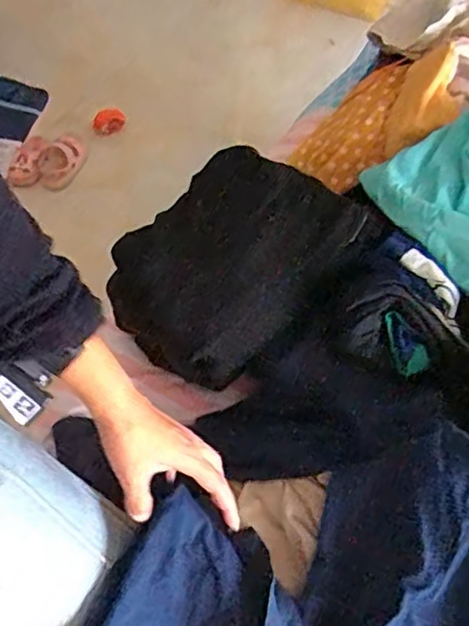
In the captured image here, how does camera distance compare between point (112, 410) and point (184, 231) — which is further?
point (184, 231)

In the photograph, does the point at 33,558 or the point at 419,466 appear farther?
the point at 419,466

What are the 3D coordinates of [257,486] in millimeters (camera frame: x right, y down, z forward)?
(21, 159, 557)

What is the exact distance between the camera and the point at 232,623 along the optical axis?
49.1 cm

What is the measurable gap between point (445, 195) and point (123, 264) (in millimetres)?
357

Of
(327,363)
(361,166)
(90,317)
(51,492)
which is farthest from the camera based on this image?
(361,166)

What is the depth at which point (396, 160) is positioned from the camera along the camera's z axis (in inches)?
27.84

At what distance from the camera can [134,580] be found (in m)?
0.491

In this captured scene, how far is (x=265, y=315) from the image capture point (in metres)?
0.646

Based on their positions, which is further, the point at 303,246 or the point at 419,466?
the point at 303,246

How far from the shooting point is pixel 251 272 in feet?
2.173

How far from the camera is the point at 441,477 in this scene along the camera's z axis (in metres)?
0.486

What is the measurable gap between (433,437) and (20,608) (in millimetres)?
349

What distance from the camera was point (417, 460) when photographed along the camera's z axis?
502 mm

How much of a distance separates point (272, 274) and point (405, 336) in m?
0.154

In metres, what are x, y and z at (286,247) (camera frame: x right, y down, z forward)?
(0.057, -0.070, 0.665)

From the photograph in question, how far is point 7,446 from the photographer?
0.479 metres

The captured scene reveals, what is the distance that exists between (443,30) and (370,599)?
2.143ft

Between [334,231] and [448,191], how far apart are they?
132mm

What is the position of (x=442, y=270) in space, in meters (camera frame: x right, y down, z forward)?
(0.211, -0.043, 0.627)

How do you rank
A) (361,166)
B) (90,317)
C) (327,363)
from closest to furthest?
(90,317) → (327,363) → (361,166)

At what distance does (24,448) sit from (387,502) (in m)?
0.300

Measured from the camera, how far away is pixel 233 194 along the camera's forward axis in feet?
2.261
